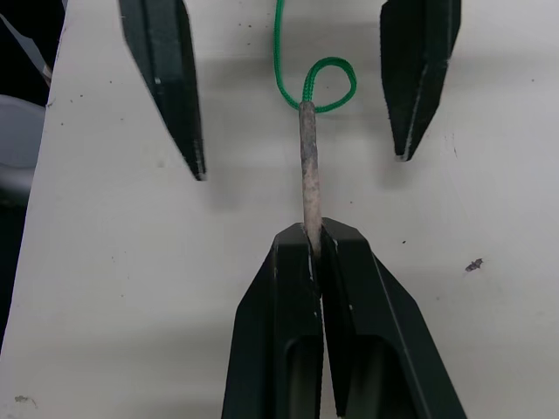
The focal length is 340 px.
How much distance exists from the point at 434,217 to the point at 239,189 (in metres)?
0.07

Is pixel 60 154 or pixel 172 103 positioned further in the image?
pixel 60 154

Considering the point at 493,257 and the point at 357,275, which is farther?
the point at 493,257

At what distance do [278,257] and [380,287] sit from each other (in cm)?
2.2

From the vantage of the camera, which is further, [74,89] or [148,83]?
[74,89]

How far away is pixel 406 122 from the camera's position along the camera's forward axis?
98 millimetres

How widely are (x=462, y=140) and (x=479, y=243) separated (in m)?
0.04

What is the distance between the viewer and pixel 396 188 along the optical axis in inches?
4.86

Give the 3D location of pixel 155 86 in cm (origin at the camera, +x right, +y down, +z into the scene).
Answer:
(-3.1, -3.0, 8.5)

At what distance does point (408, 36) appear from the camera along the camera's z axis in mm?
92

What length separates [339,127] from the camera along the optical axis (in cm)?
12.8

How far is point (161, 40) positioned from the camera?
0.08 m

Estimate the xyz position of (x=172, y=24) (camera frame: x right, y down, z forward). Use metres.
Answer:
(-0.025, -0.043, 0.080)

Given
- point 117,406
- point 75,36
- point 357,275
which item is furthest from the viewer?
point 75,36

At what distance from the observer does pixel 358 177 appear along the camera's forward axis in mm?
123

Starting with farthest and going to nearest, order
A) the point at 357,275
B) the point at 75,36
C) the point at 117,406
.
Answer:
the point at 75,36
the point at 117,406
the point at 357,275

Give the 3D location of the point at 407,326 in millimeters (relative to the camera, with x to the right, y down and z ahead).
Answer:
(24, 22, 63)

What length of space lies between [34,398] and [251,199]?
3.64 inches

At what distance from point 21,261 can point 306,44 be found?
0.13m

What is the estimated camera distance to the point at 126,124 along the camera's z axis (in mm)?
133

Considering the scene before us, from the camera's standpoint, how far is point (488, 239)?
0.12 m

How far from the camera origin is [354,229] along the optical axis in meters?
0.09

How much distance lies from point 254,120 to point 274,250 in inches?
2.72
